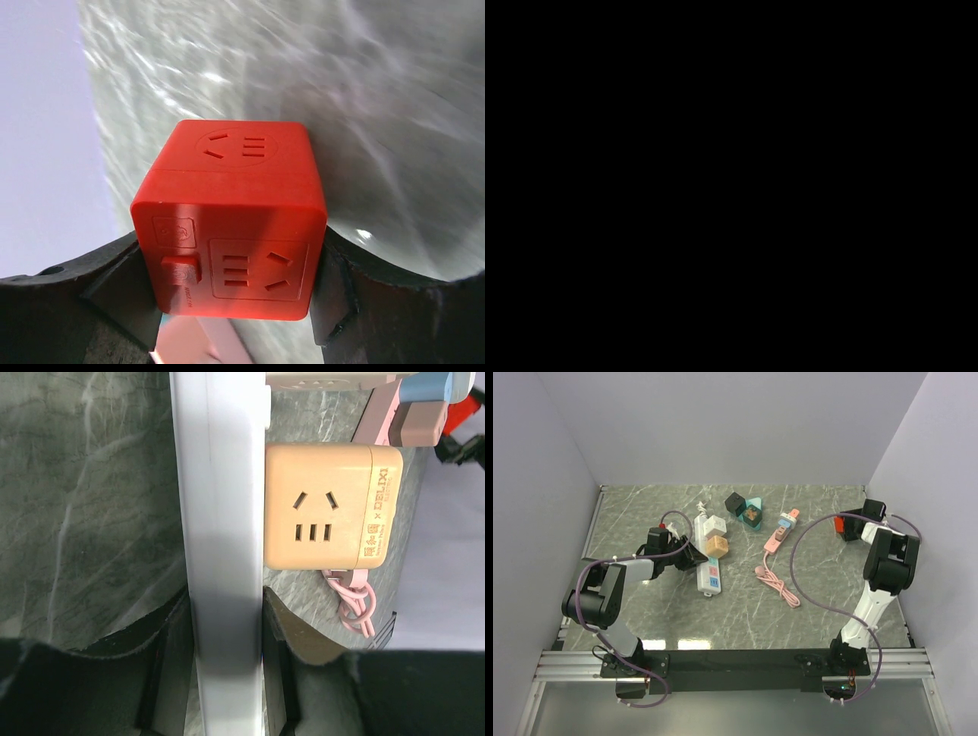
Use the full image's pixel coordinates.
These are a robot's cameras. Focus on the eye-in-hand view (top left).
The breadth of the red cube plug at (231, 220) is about 0.059m.
